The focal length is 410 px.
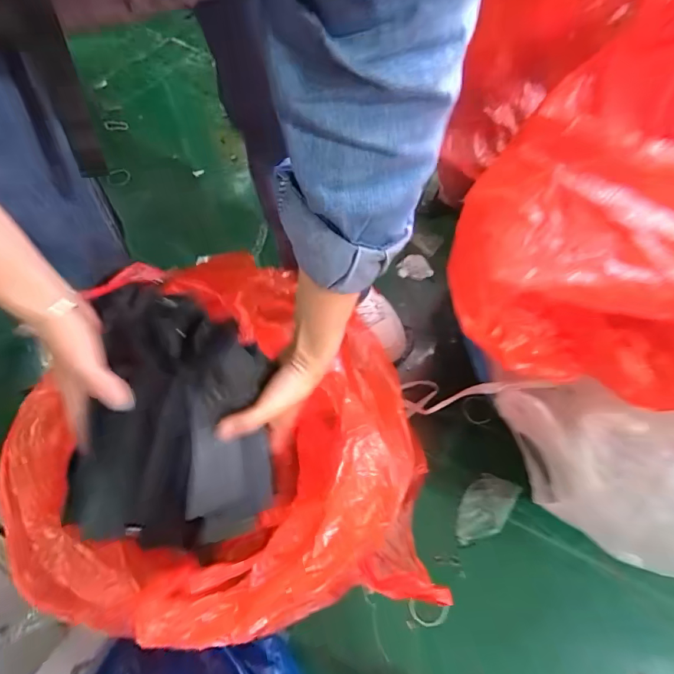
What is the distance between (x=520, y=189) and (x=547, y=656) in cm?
58.7

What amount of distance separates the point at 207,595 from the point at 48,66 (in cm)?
44.1

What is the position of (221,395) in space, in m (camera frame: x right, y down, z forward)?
(-0.101, 0.051, 0.362)

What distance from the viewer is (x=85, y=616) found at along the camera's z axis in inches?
15.87

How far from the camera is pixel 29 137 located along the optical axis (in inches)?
15.63

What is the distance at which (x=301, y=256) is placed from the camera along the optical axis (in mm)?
321

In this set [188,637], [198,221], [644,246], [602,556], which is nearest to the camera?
[644,246]

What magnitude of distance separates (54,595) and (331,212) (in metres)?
0.452

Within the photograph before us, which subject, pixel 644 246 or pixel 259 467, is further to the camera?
pixel 259 467

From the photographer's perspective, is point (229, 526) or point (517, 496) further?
point (517, 496)

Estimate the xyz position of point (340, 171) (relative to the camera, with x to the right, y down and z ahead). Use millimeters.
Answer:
(2, -102, 255)

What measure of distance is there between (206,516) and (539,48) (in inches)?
29.74

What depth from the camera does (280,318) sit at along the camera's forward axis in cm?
59.7

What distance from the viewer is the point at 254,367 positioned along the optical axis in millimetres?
376

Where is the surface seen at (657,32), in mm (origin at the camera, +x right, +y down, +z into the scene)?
(259, -247, 336)

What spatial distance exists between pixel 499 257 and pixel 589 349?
14.0 centimetres

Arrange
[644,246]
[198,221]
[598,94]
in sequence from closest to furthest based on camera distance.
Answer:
[644,246], [598,94], [198,221]

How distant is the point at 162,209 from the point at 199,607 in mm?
1358

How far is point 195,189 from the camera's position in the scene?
162.2 centimetres

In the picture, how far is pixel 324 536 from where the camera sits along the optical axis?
1.158ft

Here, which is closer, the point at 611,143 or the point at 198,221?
the point at 611,143

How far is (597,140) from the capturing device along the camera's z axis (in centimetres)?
33.3

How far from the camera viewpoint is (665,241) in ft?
0.956
